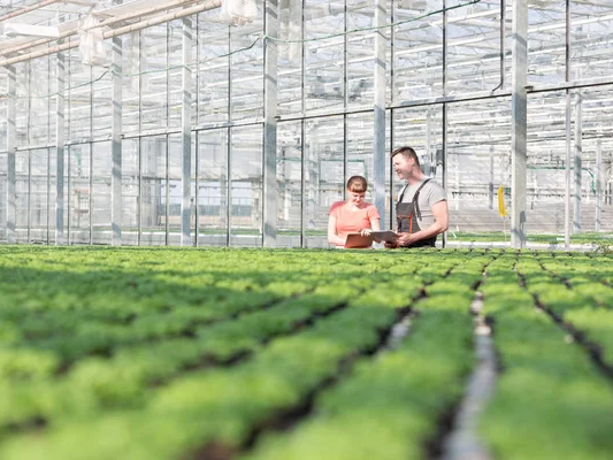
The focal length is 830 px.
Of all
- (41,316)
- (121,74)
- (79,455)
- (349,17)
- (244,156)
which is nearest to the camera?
(79,455)

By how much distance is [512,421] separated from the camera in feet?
7.28

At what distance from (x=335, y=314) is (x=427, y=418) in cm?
211

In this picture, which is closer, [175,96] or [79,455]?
[79,455]

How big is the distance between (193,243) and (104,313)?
15.8 meters

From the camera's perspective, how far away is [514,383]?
8.79 feet

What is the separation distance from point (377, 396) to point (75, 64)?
23902mm

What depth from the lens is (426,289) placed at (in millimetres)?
5820

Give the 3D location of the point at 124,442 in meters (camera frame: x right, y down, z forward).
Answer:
(-0.44, 0.51, 1.98)

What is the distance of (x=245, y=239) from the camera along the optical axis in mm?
21491

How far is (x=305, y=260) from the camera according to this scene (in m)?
8.79

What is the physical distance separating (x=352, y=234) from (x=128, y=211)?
730 inches

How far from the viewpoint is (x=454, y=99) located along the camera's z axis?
13.8m

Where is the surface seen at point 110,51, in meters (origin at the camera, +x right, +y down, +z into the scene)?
(-5.14, -4.70, 21.71)

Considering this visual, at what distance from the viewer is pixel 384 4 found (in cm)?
1534

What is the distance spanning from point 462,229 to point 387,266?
28.1m

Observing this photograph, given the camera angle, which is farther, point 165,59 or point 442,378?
point 165,59

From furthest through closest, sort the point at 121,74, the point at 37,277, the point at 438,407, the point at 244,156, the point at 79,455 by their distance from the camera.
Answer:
the point at 244,156, the point at 121,74, the point at 37,277, the point at 438,407, the point at 79,455

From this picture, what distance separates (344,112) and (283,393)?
13601mm

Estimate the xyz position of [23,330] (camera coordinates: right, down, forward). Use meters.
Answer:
(-1.26, 0.45, 3.69)

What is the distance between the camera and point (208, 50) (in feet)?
64.2

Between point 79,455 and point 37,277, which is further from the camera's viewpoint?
point 37,277

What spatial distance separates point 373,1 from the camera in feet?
53.7
